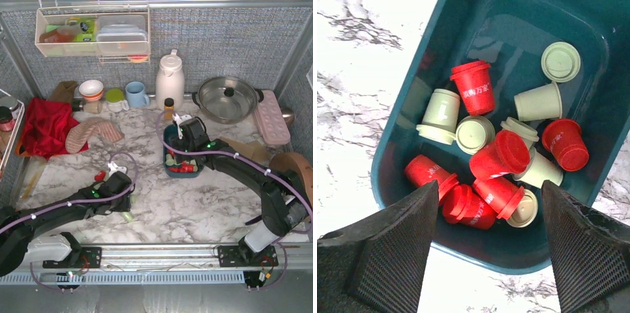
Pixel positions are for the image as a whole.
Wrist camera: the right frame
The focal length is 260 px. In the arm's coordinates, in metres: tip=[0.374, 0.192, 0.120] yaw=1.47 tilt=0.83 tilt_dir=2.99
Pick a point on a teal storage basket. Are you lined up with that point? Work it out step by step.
Teal storage basket: pixel (629, 111)
Spot straight below the gripper: (482, 176)
Gap right in the image ≈ 0.110 m
Gap up in the image ≈ 0.051 m
Image right, in the arm's axes = (cos(yaw), sin(yaw)) = (cos(1.47), sin(1.47)) = (0.101, 0.995)
Image up, in the arm's axes = (-sin(yaw), cos(yaw)) = (-0.995, 0.101)
Move = gap right × image right + gap up × image up = 0.110 × (0.101, 0.995) + 0.051 × (-0.995, 0.101) = (-0.040, 0.115) m
Goal = tip + move = (0.374, 0.192) + (-0.040, 0.115) = (0.334, 0.307) m
Length of the move = √((-0.040)² + 0.115²) = 0.122 m
Lined up (within 0.02 m)? 0.122 ≥ 0.02, so no
